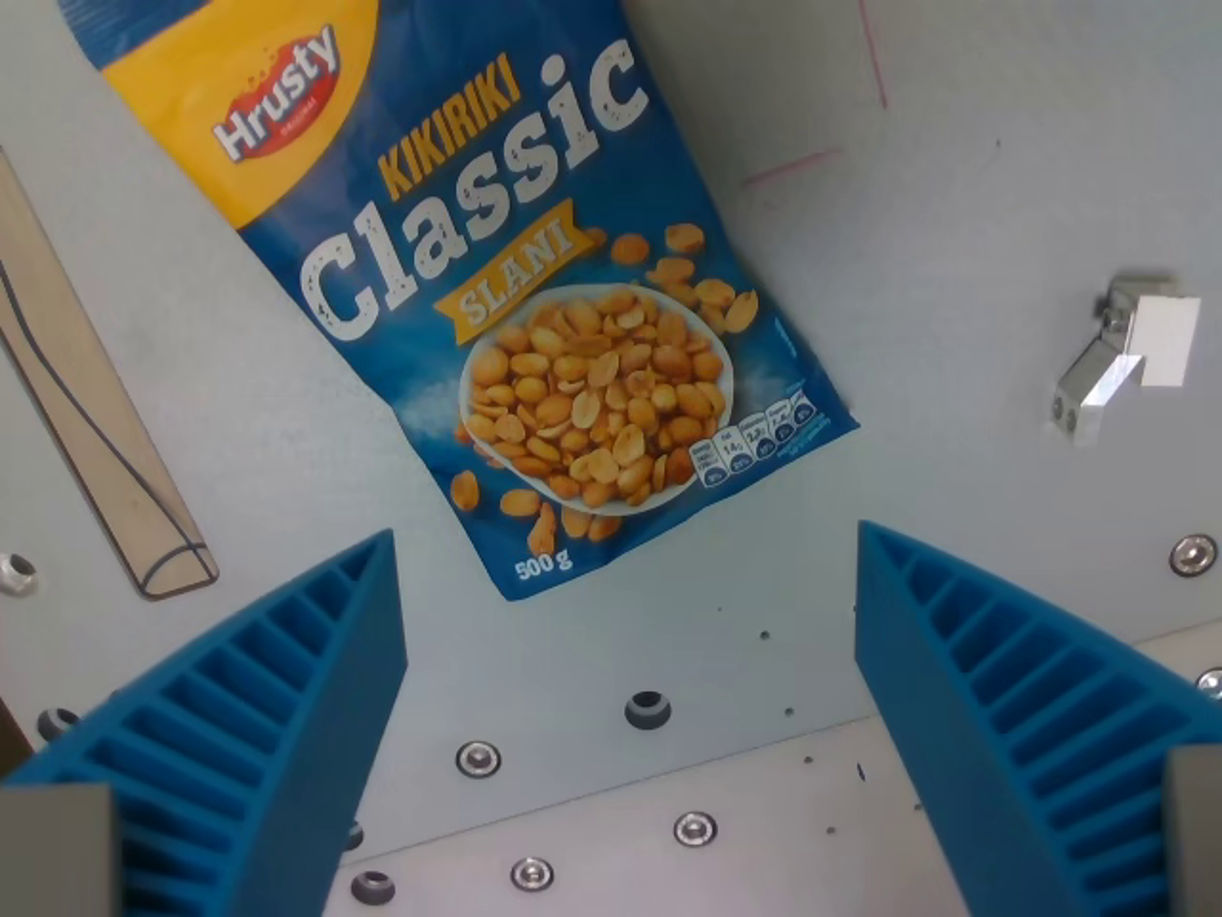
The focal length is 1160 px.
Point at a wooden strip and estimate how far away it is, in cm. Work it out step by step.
Pixel: (86, 411)
Endpoints: (35, 402), (111, 363)
Apparent span = sqrt((111 - 35)**2 + (402 - 363)**2) = 85 px
Real span ~ 3.1 cm
Depth = focal length * real span / apparent span = 1160 * 3.1 / 85 = 42.3 cm
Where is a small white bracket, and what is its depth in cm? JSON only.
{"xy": [1123, 354], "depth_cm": 38.3}
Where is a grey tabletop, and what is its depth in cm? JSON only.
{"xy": [955, 230], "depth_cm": 38.4}
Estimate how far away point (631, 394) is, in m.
0.38
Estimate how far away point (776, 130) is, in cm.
36.9
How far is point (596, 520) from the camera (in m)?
0.40
